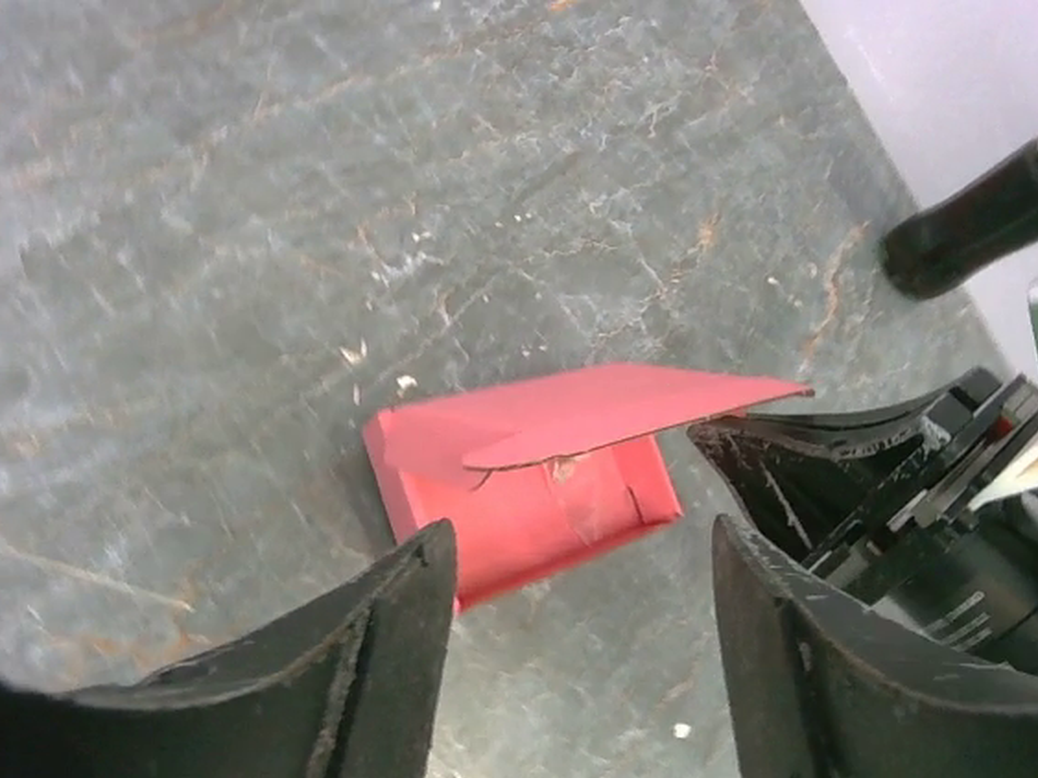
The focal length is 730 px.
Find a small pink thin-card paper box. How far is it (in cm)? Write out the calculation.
Position in the image: (528, 483)
Edge pixels: (390, 520), (796, 385)
Span in pixels = sqrt((796 - 390)**2 + (520 - 385)**2) = 428 px
Real span ~ 17.5 cm
Depth = focal length * real span / span in pixels = 730 * 17.5 / 428 = 29.8 cm
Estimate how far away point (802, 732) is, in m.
0.086
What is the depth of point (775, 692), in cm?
9.9
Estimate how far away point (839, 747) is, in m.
0.074
